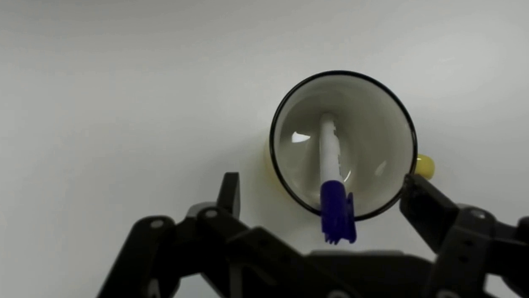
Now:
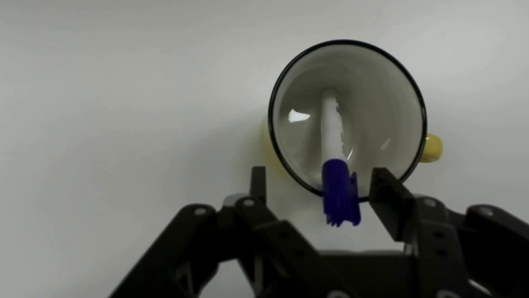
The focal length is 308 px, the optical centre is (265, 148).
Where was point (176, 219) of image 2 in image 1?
on the gripper
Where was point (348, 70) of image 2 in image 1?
[345, 97]
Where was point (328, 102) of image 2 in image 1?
[326, 126]
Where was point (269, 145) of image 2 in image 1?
[271, 166]
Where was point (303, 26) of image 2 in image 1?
[303, 54]
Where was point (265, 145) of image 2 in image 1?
[267, 166]
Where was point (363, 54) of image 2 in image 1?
[357, 83]
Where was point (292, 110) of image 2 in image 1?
[294, 132]
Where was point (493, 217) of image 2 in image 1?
on the gripper
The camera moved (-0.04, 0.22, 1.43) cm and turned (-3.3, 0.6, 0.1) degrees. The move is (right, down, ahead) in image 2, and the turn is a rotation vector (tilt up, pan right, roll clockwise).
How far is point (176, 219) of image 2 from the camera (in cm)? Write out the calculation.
Same point in image 1: it moves with the camera, so can't triangulate
Depth ≈ 11.1 cm
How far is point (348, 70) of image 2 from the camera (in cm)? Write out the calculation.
Same point in image 1: (345, 97)
Lens distortion: small
Without the rotation = (345, 97) rotated by (3.3, -0.6, -0.1) degrees = (342, 79)
Shift in y = 79 - 70 = 9 px, too small to triangulate
Depth ≈ 21.1 cm
